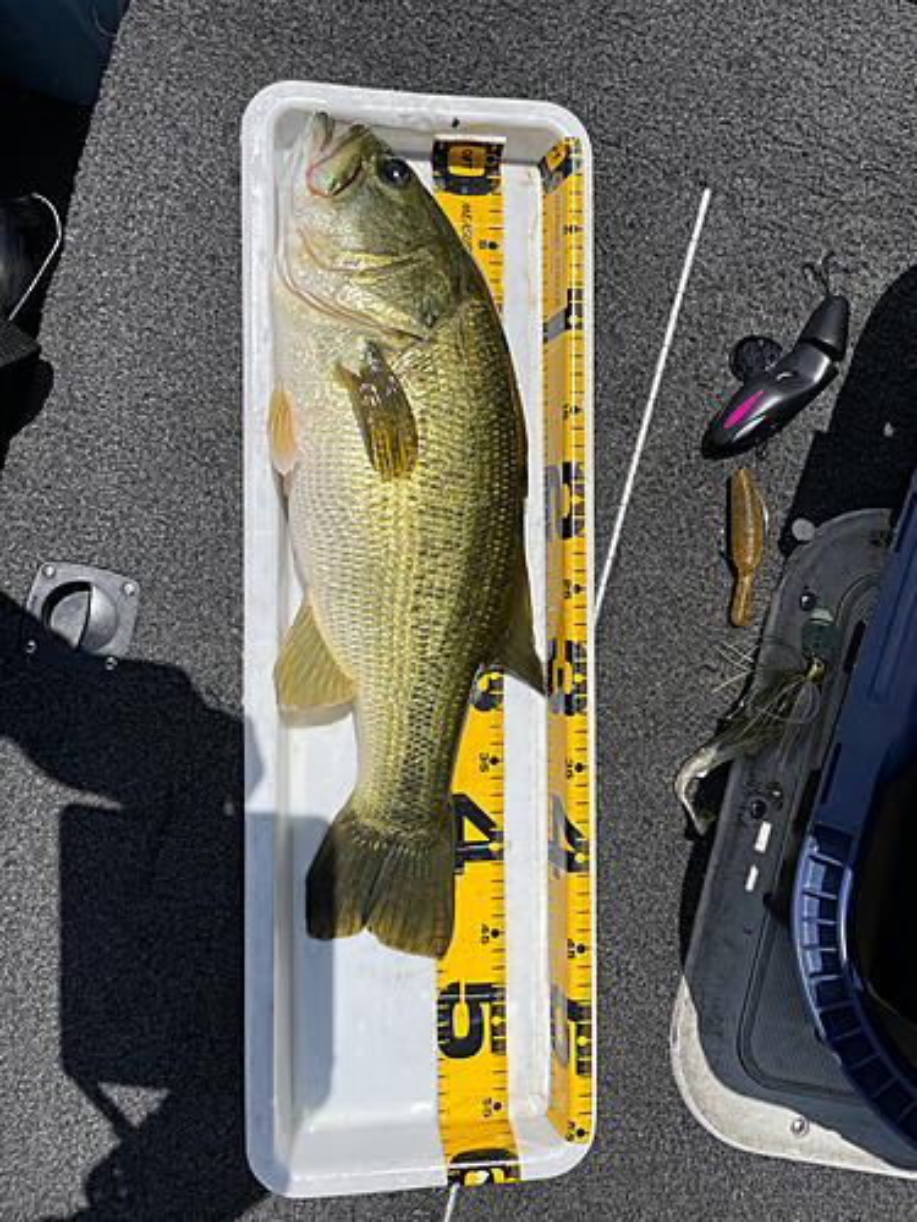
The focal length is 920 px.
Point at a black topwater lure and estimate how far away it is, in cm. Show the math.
Pixel: (781, 380)
Opposite edges: (712, 458), (849, 304)
Size in pixels = sqrt((849 - 712)^2 + (458 - 304)^2) = 206 px
Actual size: about 13.7 cm
Distance = focal length * actual size / size in pixels = 920 * 13.7 / 206 = 61.2 cm
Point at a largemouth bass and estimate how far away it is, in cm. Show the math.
Pixel: (394, 519)
Opposite edges: (365, 130), (416, 951)
Size in pixels = sqrt((416 - 365)^2 + (951 - 130)^2) = 823 px
Actual size: about 42.4 cm
Distance = focal length * actual size / size in pixels = 920 * 42.4 / 823 = 47.4 cm
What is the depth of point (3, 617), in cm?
59.7
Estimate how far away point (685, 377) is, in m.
0.64
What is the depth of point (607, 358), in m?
0.64
